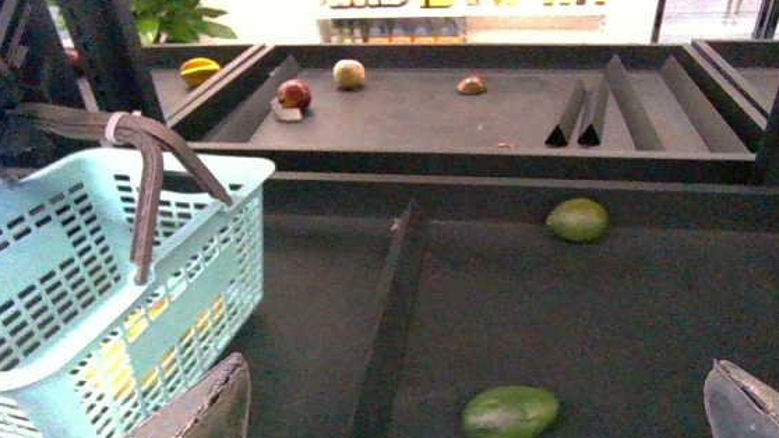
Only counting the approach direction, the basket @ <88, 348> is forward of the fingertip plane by 0.228 m.
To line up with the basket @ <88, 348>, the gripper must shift left.
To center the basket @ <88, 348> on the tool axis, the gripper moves 0.252 m to the left and 0.184 m down.
